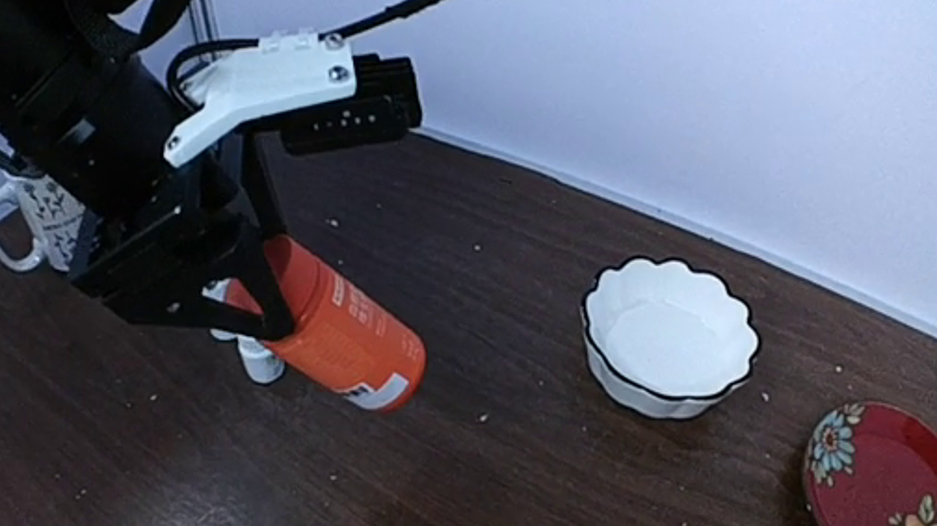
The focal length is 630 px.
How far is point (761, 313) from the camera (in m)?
0.50
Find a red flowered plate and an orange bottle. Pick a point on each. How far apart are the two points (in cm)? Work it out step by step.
Red flowered plate: pixel (885, 484), depth ~ 36.5 cm
Orange bottle: pixel (348, 344), depth ~ 31.4 cm
Difference across the image ~ 40.1 cm
Depth difference = 36.5 - 31.4 = 5.1 cm
Straight-line distance = sqrt(difference across the image**2 + depth difference**2) = sqrt(40.1**2 + 5.1**2) = 40.4 cm
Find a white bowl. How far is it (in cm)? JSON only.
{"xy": [670, 339], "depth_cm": 47.0}
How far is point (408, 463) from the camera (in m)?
0.41
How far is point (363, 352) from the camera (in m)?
0.32
